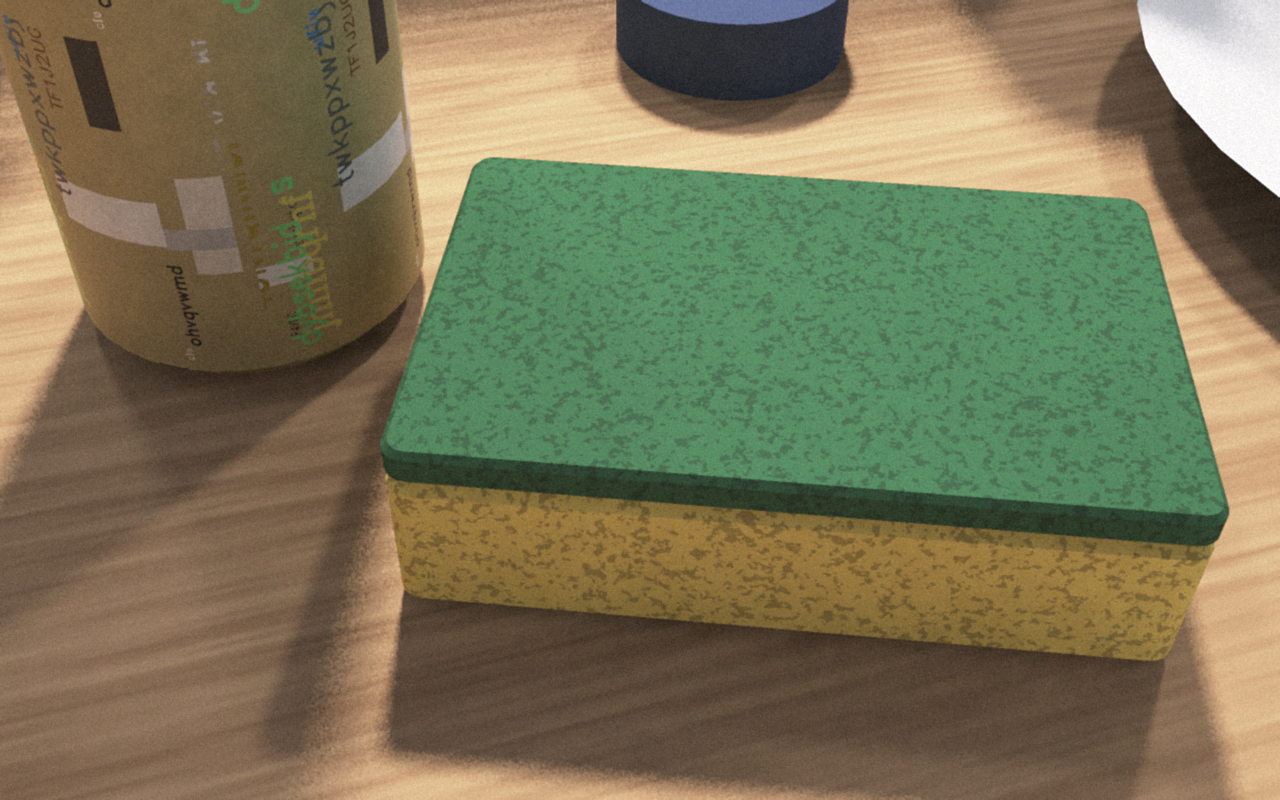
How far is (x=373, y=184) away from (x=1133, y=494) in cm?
12.9

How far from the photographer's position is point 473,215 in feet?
0.758

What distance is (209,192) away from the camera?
0.711ft

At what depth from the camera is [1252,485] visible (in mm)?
233

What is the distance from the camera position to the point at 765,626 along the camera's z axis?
0.207m

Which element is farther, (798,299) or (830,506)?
(798,299)

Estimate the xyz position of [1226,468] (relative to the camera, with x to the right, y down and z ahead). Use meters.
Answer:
(0.098, 0.011, 0.235)

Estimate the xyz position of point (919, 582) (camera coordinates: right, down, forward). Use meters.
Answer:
(0.039, 0.026, 0.197)

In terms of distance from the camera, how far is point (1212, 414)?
245 millimetres

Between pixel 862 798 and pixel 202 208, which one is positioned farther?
pixel 202 208

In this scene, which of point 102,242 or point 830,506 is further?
point 102,242

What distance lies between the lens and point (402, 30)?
0.341 metres

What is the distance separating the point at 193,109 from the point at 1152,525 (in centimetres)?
14.7

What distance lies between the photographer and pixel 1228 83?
0.297 m

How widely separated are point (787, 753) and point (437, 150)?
163 millimetres

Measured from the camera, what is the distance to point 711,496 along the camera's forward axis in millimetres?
190
